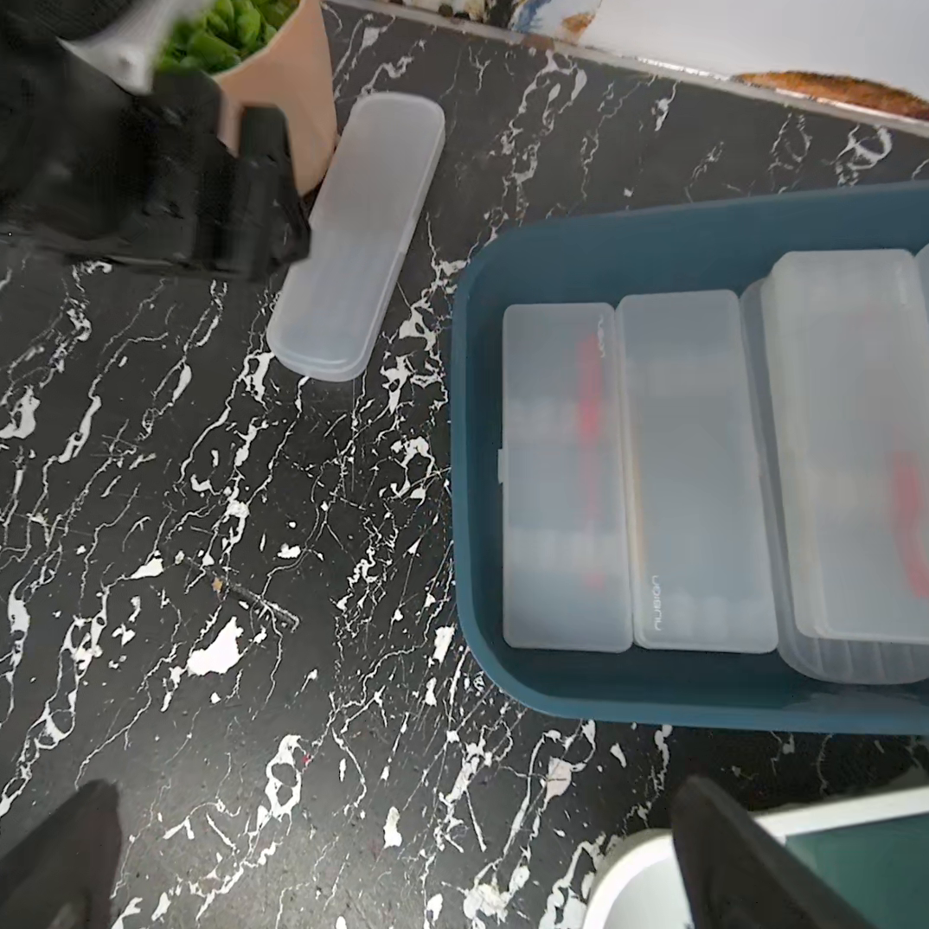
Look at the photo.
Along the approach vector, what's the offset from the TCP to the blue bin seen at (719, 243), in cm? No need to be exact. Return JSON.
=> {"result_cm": 29}
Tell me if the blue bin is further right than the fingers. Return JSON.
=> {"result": true}
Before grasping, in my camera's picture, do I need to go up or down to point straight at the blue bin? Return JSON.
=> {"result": "up"}
